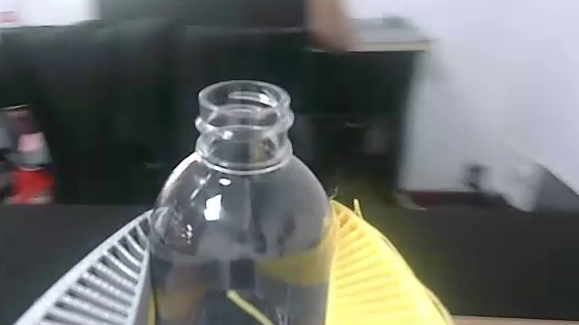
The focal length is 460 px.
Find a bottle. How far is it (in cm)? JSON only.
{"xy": [241, 231], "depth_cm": 10.1}
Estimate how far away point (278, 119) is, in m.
0.10
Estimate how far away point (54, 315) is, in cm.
8.6
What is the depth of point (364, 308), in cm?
9.1
